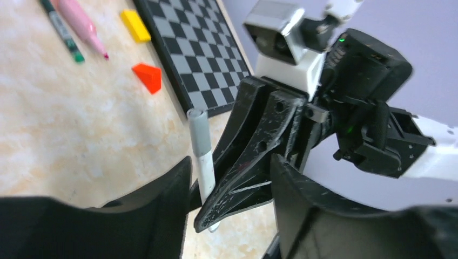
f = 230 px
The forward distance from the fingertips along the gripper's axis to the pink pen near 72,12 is 20 centimetres.
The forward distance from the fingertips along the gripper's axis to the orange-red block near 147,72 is 20 centimetres.
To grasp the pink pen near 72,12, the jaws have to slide left.
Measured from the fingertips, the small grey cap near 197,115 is 4 centimetres away.
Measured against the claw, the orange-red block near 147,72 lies left.
